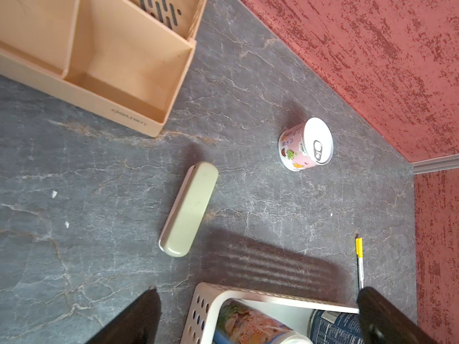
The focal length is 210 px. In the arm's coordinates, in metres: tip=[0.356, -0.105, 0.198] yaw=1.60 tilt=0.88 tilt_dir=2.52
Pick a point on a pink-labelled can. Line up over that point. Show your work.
Pink-labelled can: at (304, 145)
Where the gripper would land: (173, 257)
Gap right in the picture ≈ 0.181 m
Gap up in the picture ≈ 0.145 m
Picture right, in the arm's axes = (cos(yaw), sin(yaw)) = (cos(1.60), sin(1.60)) = (-0.029, 1.000)
Picture up, in the arm's axes = (-sin(yaw), cos(yaw)) = (-1.000, -0.029)
Move = gap right × picture right + gap up × picture up = 0.181 × (-0.029, 1.000) + 0.145 × (-1.000, -0.029) = (-0.150, 0.177) m
Goal = tip + move = (0.356, -0.105) + (-0.150, 0.177) = (0.206, 0.072) m
Distance to move = √((-0.150)² + 0.177²) = 0.232 m
Already lined up (within 0.02 m)? 0.232 ≥ 0.02, so no
